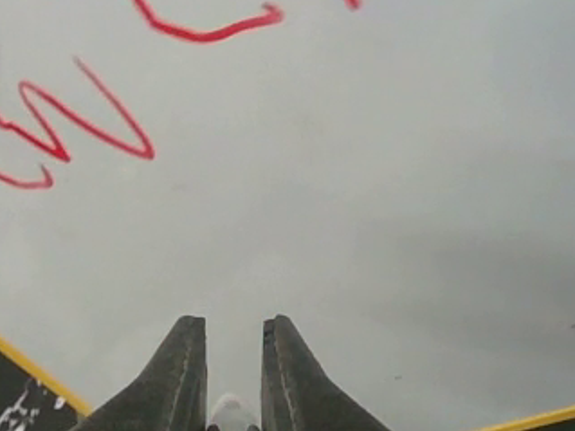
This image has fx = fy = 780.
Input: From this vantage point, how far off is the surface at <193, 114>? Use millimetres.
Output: 239
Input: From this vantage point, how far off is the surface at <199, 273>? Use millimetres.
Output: 281
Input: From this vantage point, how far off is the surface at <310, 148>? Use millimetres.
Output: 241
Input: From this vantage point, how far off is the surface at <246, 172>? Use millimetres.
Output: 250
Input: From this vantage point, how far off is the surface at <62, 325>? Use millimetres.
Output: 309
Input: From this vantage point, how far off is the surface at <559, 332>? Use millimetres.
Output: 278
